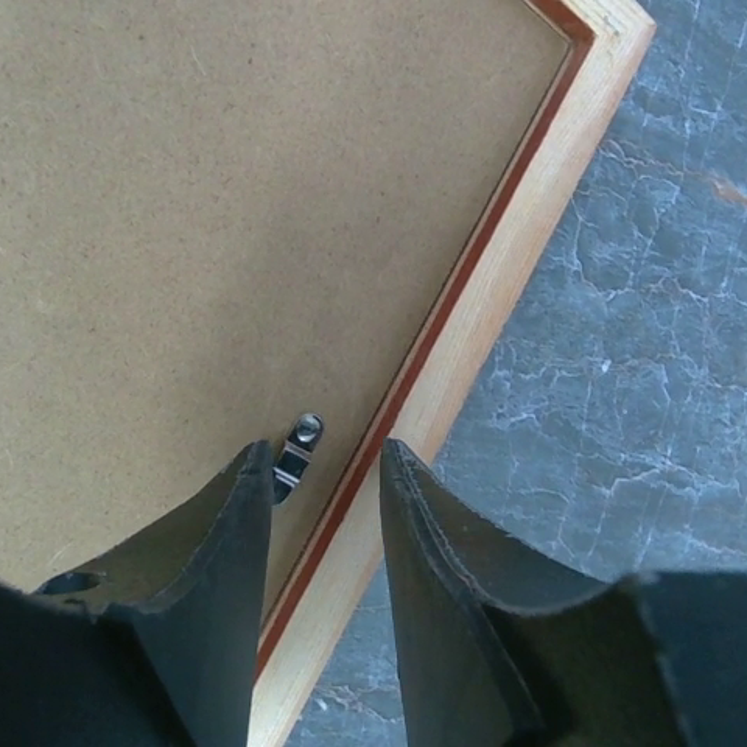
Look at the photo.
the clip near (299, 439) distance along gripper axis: 0.7 centimetres.
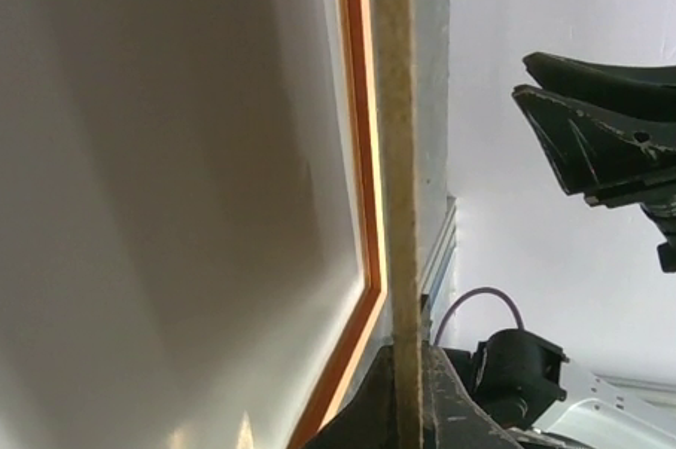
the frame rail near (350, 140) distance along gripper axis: 25.8 centimetres.
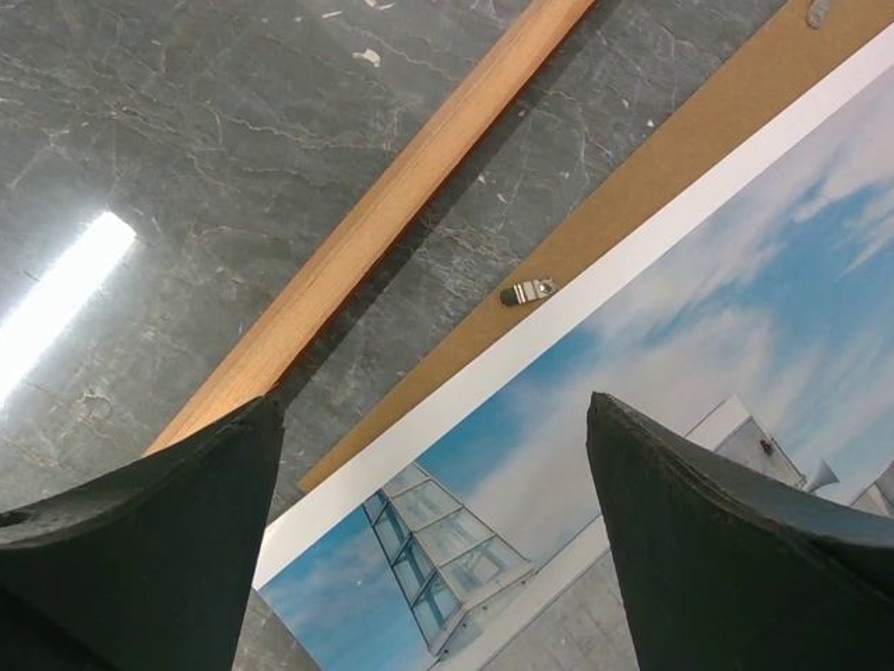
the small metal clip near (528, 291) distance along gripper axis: 7.8 centimetres.
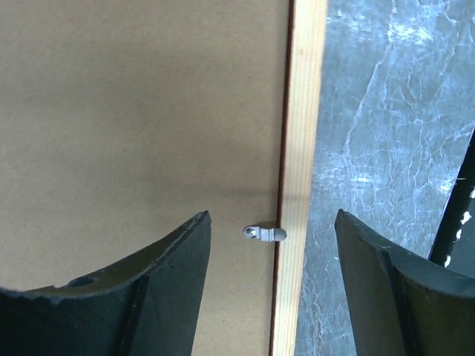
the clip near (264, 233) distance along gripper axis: 0.6 centimetres.
